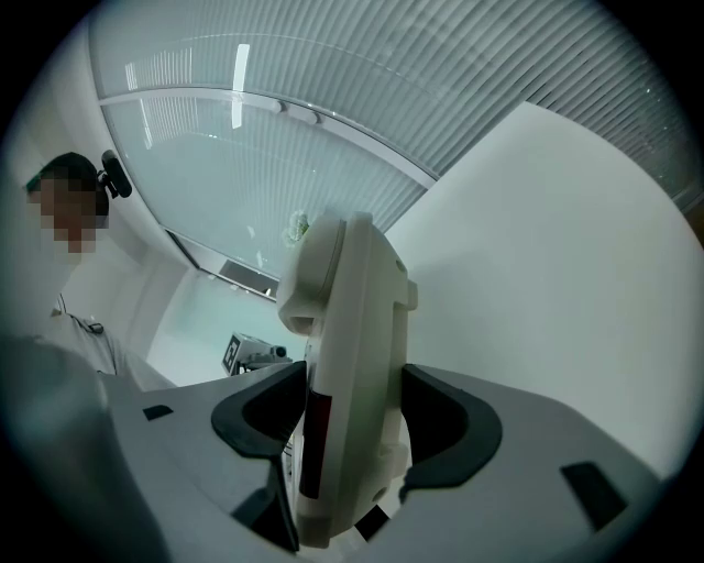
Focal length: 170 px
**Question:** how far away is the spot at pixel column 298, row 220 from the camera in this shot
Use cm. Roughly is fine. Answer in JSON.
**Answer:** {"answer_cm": 48}

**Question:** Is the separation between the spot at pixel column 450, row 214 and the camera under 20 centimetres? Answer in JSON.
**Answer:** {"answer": false}

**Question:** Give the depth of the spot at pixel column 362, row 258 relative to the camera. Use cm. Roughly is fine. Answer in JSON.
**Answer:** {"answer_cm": 9}

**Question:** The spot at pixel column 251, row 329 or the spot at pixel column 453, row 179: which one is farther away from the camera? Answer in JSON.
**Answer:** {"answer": "spot at pixel column 251, row 329"}

